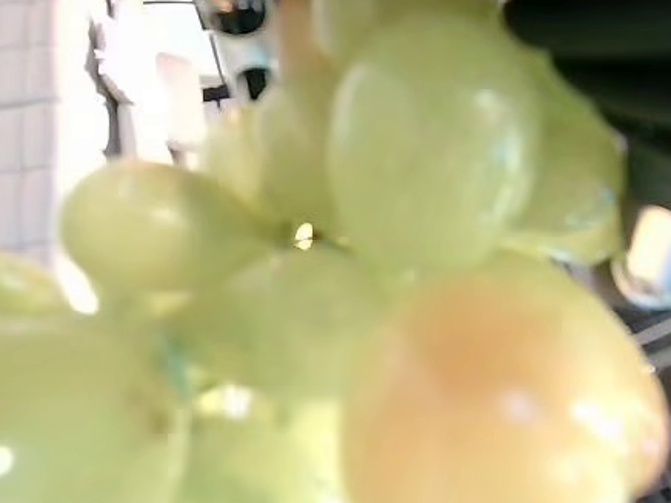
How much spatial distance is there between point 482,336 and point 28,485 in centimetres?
4.5

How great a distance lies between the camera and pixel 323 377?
0.210 ft

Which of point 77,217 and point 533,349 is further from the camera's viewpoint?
point 77,217

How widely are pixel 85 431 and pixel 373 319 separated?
35mm

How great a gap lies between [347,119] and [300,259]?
1.8cm

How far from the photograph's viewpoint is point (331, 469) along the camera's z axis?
5.7cm

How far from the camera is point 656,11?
0.046m

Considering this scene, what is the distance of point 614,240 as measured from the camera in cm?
7.0

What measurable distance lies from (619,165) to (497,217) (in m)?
0.021

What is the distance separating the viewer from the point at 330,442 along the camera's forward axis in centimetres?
5.8

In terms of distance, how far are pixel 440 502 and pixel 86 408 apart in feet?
0.116

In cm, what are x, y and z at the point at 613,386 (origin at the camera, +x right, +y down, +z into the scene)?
(2.9, 1.4, 4.9)

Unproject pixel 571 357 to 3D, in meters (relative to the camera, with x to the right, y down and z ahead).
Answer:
(0.025, 0.011, 0.049)

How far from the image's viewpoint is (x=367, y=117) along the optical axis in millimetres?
49

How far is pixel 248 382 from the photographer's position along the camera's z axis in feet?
0.209

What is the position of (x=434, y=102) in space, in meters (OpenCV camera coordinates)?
(0.010, -0.015, 0.048)

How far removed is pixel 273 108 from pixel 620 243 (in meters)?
0.055

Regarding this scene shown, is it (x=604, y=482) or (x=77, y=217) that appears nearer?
(x=604, y=482)

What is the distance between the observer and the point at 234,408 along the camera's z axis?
6.4 centimetres

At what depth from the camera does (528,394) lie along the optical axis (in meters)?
0.048
